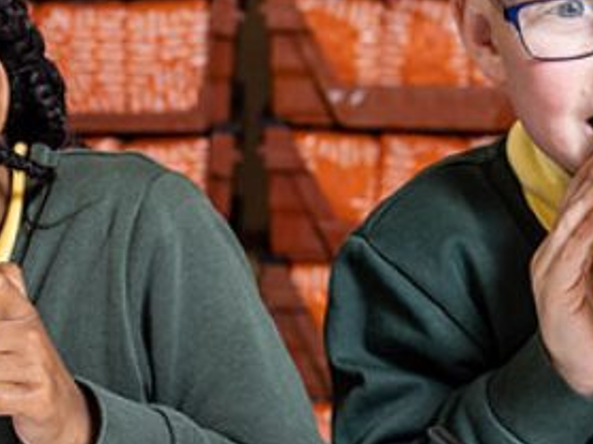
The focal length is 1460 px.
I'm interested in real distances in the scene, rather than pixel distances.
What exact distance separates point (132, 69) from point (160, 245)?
164 centimetres

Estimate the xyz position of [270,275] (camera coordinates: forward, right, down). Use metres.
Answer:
(3.00, -0.05, 0.11)

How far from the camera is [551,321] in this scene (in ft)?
3.78

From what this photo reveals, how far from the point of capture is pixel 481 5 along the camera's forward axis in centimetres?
129

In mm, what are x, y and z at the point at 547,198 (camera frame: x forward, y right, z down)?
(1350, 232, -22)

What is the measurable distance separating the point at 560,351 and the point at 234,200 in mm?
2045

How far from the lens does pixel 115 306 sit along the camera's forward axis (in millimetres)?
1331

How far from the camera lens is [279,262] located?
3.03 m

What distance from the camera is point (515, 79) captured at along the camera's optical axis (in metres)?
1.23

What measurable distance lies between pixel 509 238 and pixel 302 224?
1.63 m

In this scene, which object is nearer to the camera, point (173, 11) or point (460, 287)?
point (460, 287)

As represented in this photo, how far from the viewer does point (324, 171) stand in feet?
9.74

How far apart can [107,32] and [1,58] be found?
160cm

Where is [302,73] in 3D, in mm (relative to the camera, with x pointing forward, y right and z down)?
(2929, 13, -300)

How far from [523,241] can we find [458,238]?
0.20 feet

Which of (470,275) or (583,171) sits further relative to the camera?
(470,275)

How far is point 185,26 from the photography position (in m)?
2.91

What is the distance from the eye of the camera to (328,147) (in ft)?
9.71

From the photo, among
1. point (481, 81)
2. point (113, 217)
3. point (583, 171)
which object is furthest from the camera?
point (481, 81)

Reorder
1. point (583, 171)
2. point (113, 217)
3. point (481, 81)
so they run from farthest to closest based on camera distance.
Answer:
point (481, 81) > point (113, 217) > point (583, 171)

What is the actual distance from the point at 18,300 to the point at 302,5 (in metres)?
1.93

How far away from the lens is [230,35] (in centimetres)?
293
